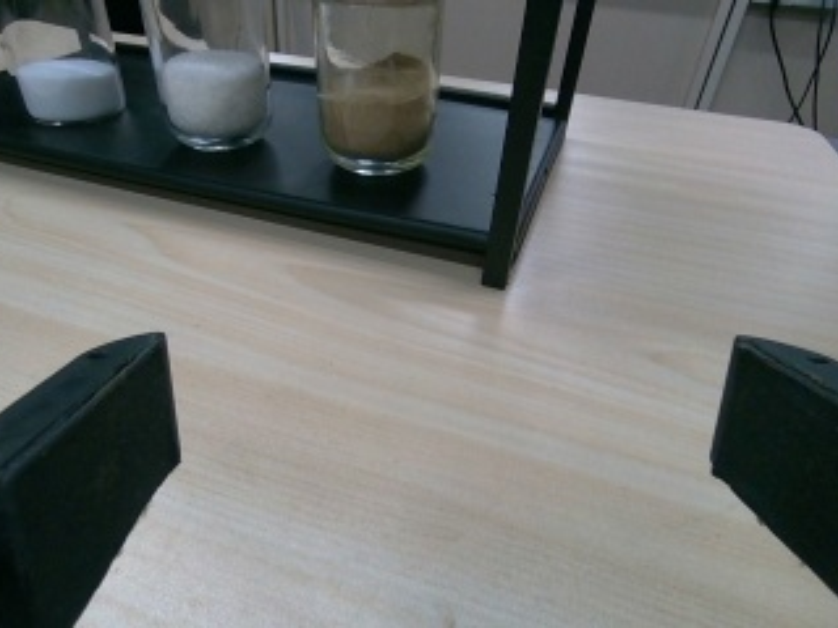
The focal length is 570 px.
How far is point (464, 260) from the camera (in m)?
0.25
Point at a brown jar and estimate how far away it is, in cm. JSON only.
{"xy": [378, 87], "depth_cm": 25.6}
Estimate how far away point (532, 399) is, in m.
0.18
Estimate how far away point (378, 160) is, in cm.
27.8
